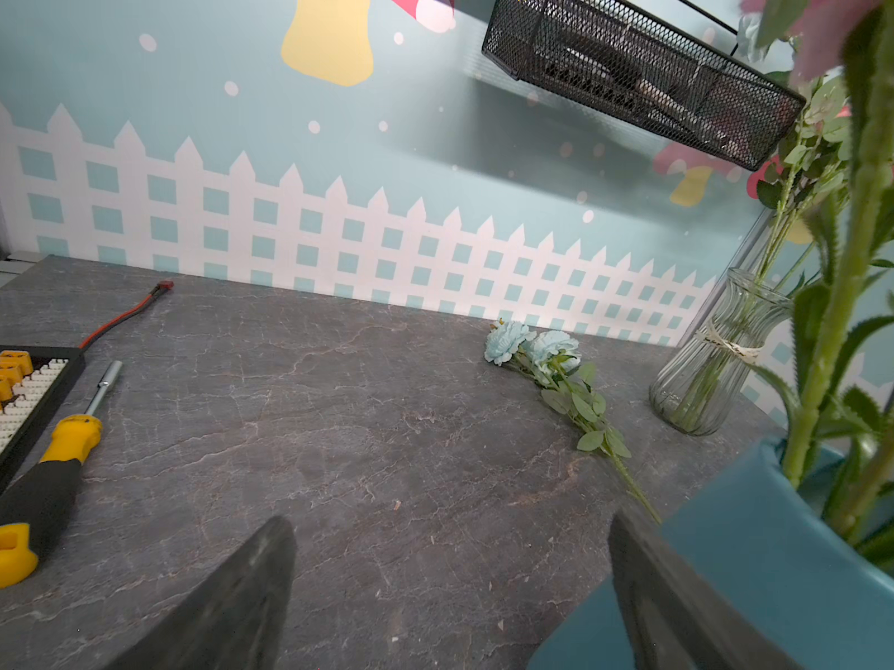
**The connector board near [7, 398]: still ahead of the fingertips after they advance 11cm in the direction they face? Return a boolean.**
True

**Before grasping the yellow-handled screwdriver, should you move the gripper right? Return a boolean.**
False

**What's the planar correction from the current tool axis to the blue vase? Answer in a sentence.**
The lateral and vertical move bringing the gripper in line with the blue vase is 10.9cm right and 3.0cm down.

**How far is the connector board displaced sideways from the gripper fingers? Answer in a sentence.**
The left/right gap between the gripper fingers and the connector board measures 32.8cm left.

